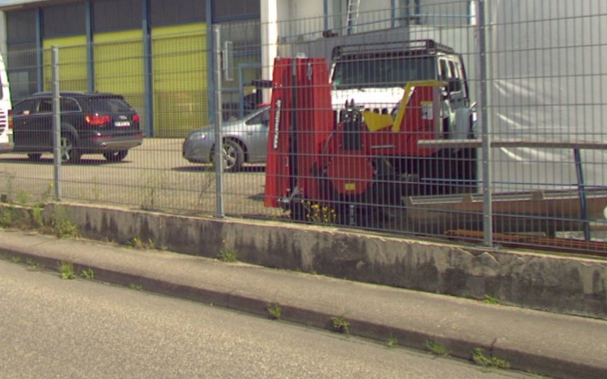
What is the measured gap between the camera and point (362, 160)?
22.6 ft

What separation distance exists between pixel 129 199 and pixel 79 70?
22.6m

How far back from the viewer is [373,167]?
689 centimetres

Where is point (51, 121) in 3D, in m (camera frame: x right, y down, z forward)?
(-3.09, -0.79, 8.17)

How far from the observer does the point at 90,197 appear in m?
9.21

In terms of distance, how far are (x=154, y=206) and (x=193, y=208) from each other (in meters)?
1.01

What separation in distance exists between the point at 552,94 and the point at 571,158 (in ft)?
1.66

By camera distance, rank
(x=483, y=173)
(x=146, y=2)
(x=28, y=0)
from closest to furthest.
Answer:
1. (x=483, y=173)
2. (x=146, y=2)
3. (x=28, y=0)

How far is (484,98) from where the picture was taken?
6.82 metres

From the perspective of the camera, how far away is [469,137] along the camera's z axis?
587cm

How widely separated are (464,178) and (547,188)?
0.61 metres

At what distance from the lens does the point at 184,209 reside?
811 cm

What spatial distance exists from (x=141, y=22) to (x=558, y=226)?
964 inches

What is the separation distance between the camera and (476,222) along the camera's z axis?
623 centimetres

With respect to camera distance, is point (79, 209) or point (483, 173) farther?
point (79, 209)

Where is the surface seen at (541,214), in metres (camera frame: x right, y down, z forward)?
(1.67, 0.15, 5.61)

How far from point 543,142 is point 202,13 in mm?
23119

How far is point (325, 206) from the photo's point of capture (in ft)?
25.1

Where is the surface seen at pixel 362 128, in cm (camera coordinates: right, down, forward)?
(54, -58, 701)

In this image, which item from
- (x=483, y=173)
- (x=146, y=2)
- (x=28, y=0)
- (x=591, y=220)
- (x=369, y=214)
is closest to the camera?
(x=591, y=220)

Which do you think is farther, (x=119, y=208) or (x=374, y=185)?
(x=119, y=208)

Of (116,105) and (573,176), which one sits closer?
(573,176)

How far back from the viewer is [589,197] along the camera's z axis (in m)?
5.69
